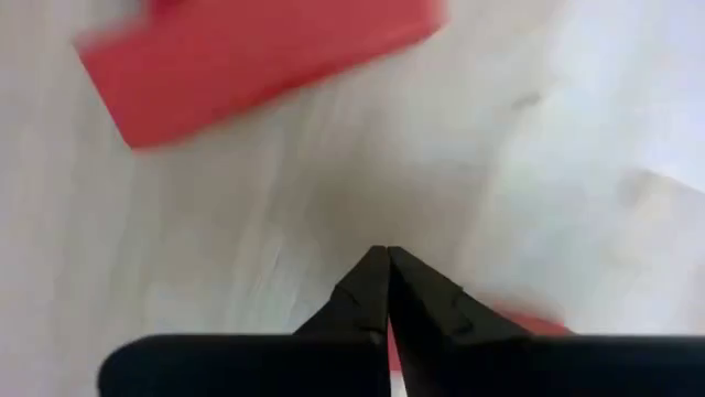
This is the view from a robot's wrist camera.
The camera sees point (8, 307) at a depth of 11.3 centimetres.
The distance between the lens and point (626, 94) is 11.7 centimetres.
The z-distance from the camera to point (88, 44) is 10.0 centimetres.
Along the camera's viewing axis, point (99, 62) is 9.7 centimetres out.
